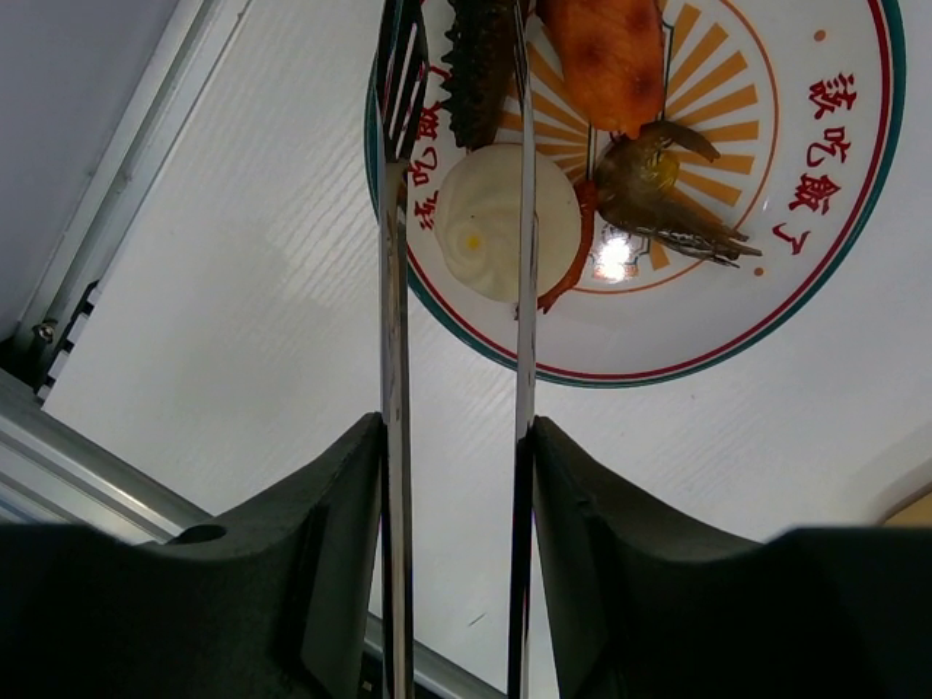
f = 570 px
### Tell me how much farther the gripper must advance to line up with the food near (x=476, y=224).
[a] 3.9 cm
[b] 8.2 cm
[b]

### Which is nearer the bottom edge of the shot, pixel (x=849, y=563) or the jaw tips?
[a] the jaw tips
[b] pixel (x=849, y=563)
[b]

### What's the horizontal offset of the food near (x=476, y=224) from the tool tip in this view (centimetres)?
right by 0.4 cm

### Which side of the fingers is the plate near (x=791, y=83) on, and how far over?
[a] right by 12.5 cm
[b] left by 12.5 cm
[a]

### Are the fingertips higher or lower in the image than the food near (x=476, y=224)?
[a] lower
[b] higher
[a]

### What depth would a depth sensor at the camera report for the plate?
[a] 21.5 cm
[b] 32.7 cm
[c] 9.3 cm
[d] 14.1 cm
[a]

